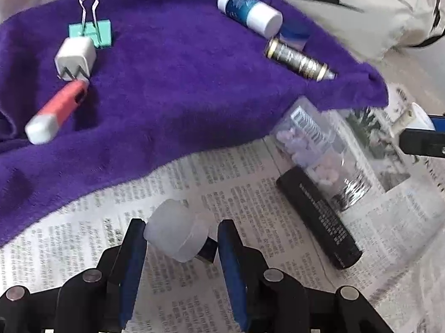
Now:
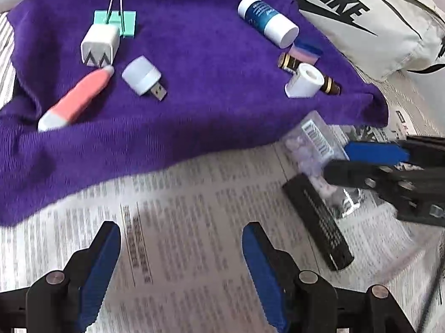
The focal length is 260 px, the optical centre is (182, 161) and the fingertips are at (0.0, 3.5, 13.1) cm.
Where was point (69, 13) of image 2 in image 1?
[46, 30]
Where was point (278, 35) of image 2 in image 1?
[261, 25]
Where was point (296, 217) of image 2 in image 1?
[294, 214]
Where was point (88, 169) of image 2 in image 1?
[68, 185]
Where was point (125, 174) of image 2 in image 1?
[104, 186]
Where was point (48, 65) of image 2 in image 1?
[27, 84]
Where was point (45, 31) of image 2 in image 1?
[22, 51]
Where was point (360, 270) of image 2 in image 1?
[370, 265]
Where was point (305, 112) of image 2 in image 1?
[293, 99]
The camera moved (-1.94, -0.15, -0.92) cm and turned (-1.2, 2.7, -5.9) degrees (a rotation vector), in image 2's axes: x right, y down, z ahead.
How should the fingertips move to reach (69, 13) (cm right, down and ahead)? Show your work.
In image 1: (46, 30)
Lens distortion: too large to triangulate
Depth ≈ 21.9 cm
Right of the camera ≈ -11.7 cm
Down from the camera ≈ -15.4 cm
Offset = (right, down, depth) - fingertips = (-11.7, -15.4, 21.9) - (0.0, 3.5, 13.1) = (-11.7, -18.9, 8.8) cm
Would the fingertips close on that exact spot? no
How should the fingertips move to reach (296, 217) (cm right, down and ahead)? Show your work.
In image 1: (294, 214)
Lens distortion: too large to triangulate
Depth ≈ 16.8 cm
Right of the camera ≈ 8.1 cm
Down from the camera ≈ 4.0 cm
Offset = (right, down, depth) - fingertips = (8.1, 4.0, 16.8) - (0.0, 3.5, 13.1) = (8.1, 0.5, 3.7) cm
Would the fingertips close on that exact spot? no
